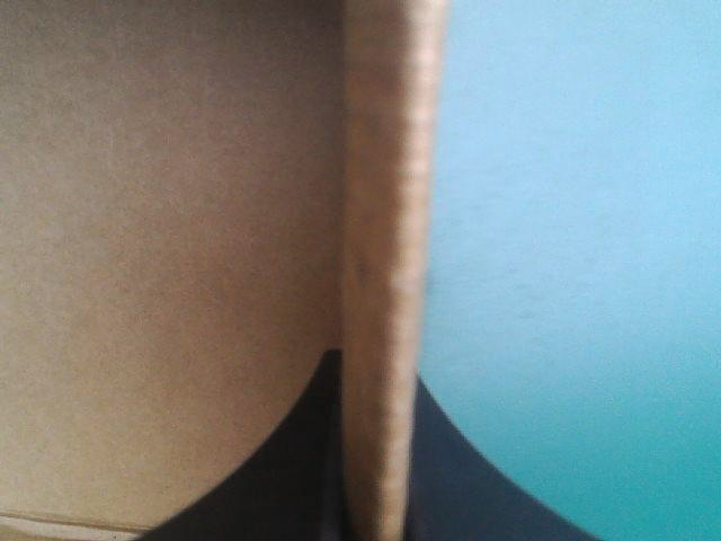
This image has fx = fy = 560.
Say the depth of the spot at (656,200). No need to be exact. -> 23 centimetres.
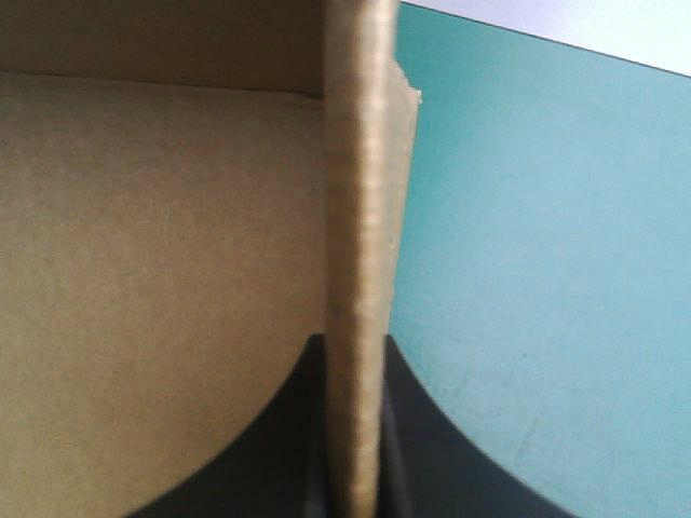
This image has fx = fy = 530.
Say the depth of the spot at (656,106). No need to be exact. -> 38 centimetres.
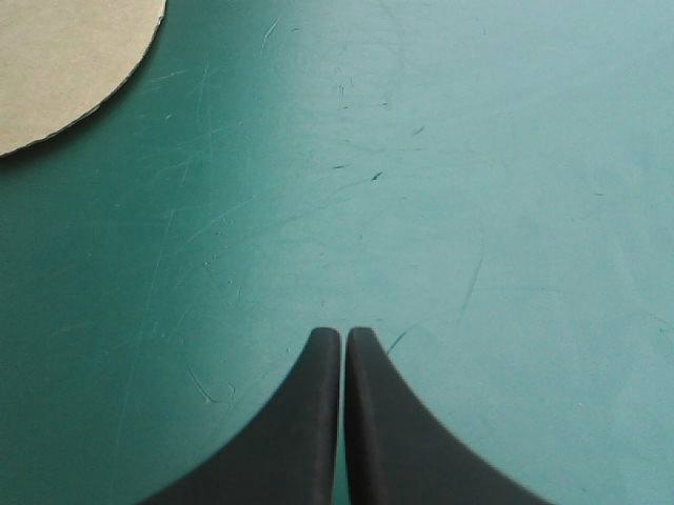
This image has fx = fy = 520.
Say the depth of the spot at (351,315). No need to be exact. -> 22 centimetres.
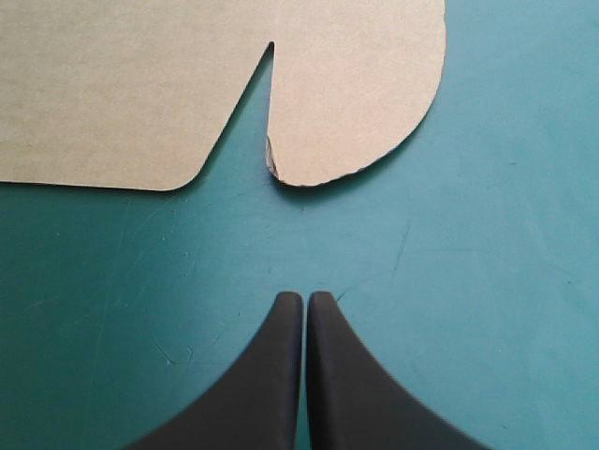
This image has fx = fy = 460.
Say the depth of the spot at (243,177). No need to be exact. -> 24 centimetres.
